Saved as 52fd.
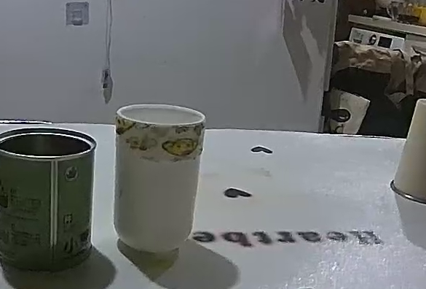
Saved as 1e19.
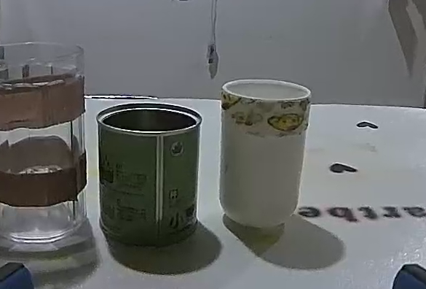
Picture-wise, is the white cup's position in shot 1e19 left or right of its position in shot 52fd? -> Right.
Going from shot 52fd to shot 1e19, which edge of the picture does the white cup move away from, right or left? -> Left.
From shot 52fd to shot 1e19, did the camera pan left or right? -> Left.
